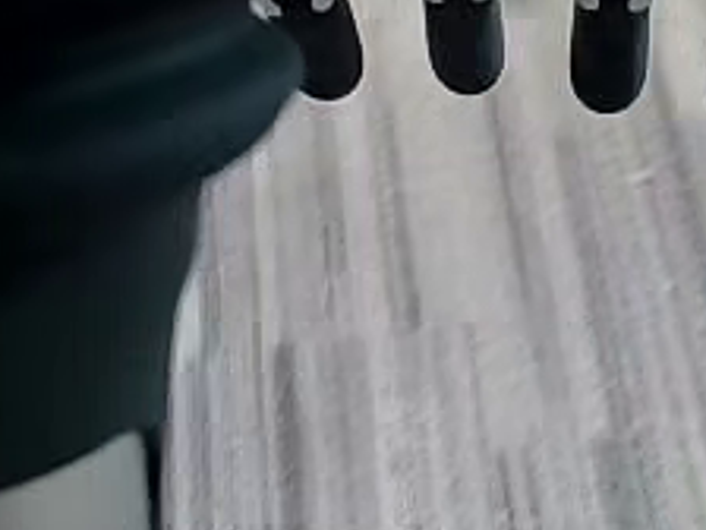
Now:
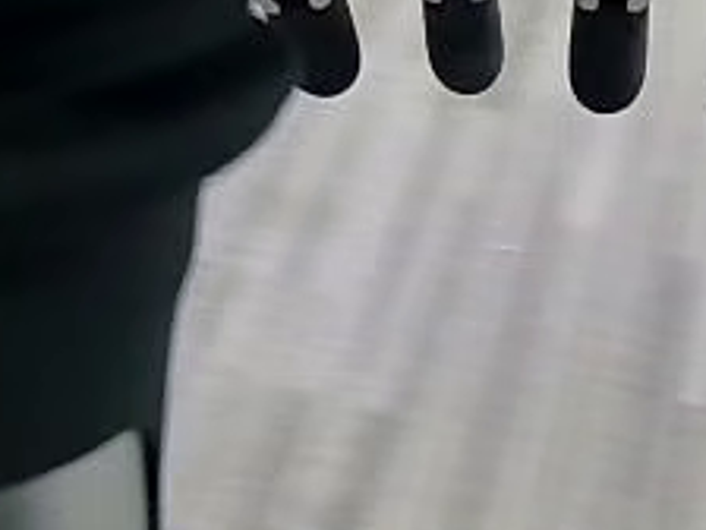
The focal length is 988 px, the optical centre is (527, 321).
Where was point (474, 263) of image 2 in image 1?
[615, 207]
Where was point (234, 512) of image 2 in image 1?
out of view
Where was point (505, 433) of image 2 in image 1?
out of view
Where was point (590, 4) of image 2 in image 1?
on the gripper
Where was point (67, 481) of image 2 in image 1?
on the gripper
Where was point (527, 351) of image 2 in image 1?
out of view
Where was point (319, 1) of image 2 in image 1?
on the gripper
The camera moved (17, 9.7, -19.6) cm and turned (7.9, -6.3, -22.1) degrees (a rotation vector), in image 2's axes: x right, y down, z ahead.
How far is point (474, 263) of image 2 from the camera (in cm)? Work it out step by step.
In image 1: (615, 207)
Lens distortion: small
With the camera's turn undone = (615, 207) rotated by (-7.9, 6.3, 22.1) degrees = (734, 403)
Disparity in x = 734 - 474 = 260 px
Pixels from centre = 734 - 527 = 207 px
Depth = (focal length * move right - pixels from centre * move ahead) / disparity = (988 * 17 - 207 * (-19.6)) / 260 = (16796 - (-4057.2)) / 260 = 20853.2 / 260 = 80.2 cm
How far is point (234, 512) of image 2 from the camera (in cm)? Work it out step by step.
In image 1: out of view, so can't triangulate
Depth ~ 68.3 cm
